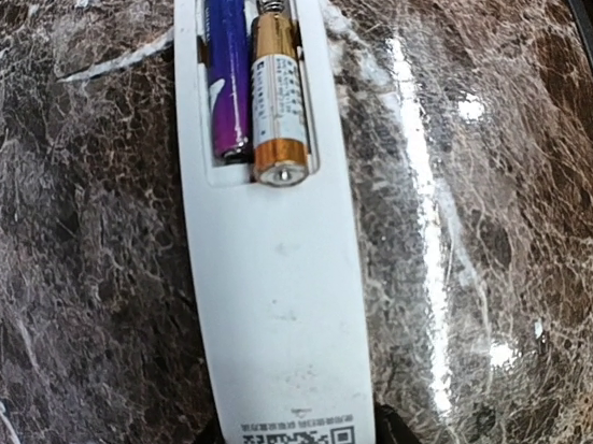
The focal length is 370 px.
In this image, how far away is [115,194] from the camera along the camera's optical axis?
96 mm

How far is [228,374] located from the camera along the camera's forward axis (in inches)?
2.88

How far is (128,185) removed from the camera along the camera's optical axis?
9.6 centimetres

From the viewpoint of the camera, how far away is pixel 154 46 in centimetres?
9.7

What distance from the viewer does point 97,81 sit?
0.097 metres

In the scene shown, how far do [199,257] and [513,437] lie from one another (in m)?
0.113

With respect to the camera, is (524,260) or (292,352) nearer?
(292,352)

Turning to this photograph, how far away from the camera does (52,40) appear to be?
0.098 m

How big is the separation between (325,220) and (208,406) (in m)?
0.065

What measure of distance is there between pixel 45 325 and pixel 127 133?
0.066 meters

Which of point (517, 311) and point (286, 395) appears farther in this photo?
point (517, 311)

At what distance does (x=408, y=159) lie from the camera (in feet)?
0.313

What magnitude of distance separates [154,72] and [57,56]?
4.1 cm

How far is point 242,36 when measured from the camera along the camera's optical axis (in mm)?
78

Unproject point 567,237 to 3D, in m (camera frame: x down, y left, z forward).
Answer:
(0.004, -0.085, 0.094)

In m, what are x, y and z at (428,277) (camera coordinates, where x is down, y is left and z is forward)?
(0.015, -0.036, 0.094)

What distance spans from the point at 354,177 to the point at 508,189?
0.152 feet

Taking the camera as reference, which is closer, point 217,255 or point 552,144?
point 217,255

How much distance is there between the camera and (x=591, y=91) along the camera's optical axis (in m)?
0.095

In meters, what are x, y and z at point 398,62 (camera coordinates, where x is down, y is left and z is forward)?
(-0.045, -0.029, 0.096)

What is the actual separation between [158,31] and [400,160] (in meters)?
0.081
